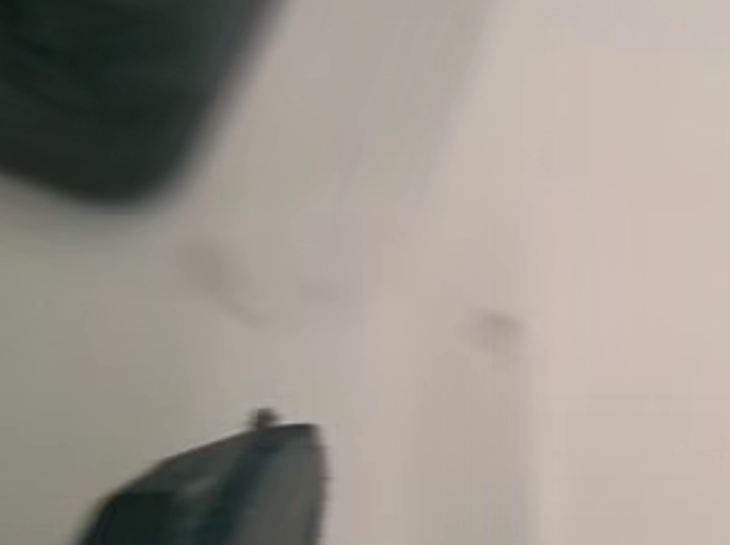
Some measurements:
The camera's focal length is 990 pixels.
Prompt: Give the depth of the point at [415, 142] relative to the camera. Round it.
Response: 19 cm

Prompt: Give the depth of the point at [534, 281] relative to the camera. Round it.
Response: 18 cm

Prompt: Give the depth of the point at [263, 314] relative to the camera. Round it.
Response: 17 cm

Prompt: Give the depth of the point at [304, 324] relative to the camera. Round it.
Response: 17 cm

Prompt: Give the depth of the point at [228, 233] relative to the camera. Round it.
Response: 18 cm

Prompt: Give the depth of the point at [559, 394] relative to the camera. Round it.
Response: 17 cm

